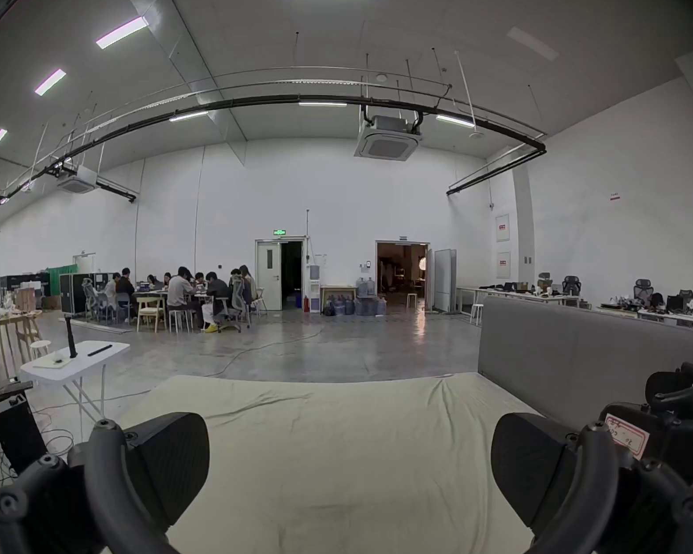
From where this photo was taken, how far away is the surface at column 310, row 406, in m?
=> 1.09
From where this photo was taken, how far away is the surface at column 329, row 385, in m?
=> 1.33
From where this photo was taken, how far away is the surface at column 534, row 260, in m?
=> 6.41
